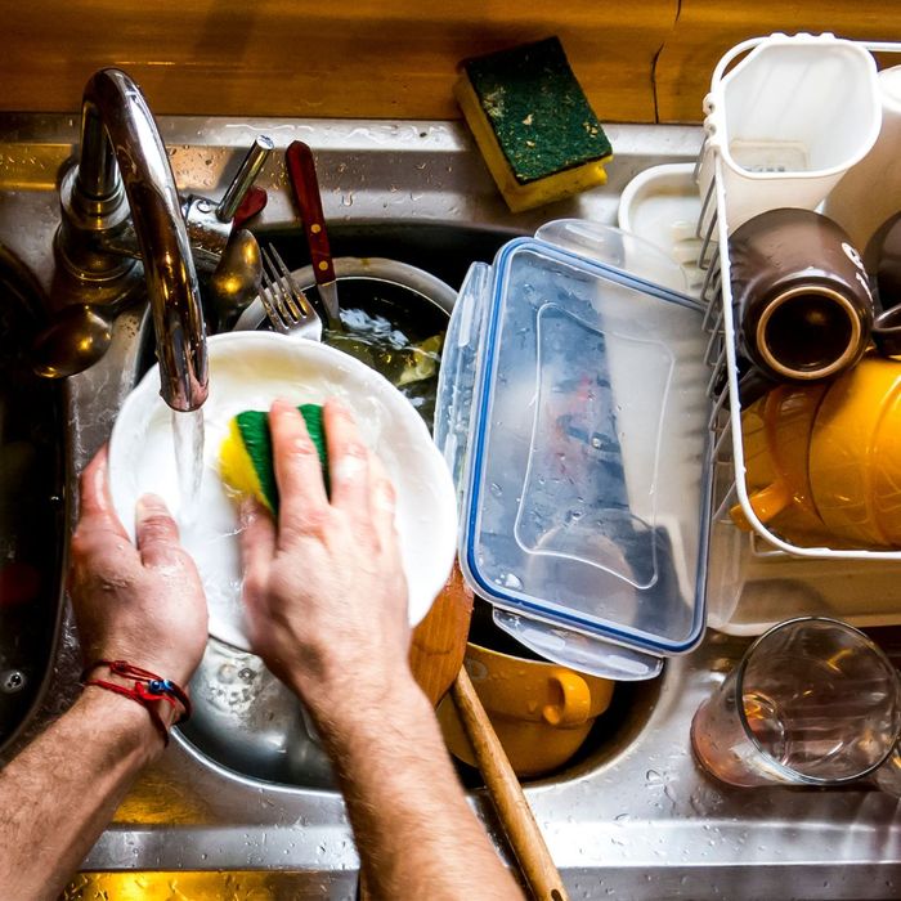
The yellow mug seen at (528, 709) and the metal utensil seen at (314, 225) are 33.3 cm apart.
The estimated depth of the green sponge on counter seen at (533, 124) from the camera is 94.5 cm.
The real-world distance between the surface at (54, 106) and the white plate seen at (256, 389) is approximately 26.2 cm.
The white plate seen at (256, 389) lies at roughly 85.0 cm from the camera.
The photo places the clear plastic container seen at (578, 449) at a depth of 90.3 cm.
